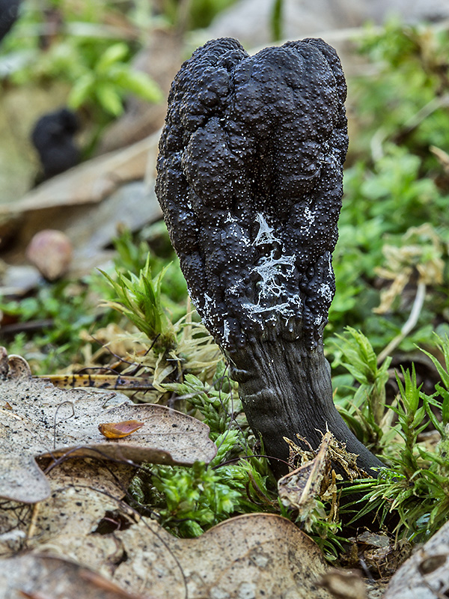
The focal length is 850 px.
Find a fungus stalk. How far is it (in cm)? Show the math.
Location: (261, 224)
Edges: (234, 41), (285, 469)
Span in pixels = √((285 − 234)² + (469 − 41)²) = 431 px
Real span ≈ 5.9 cm
Depth = focal length × real span ÷ span in pixels = 850 × 5.9 ÷ 431 = 11.6 cm
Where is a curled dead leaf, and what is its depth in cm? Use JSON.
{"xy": [120, 428], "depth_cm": 11.6}
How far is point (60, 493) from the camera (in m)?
0.107
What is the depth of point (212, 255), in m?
0.114
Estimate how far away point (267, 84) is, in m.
0.110
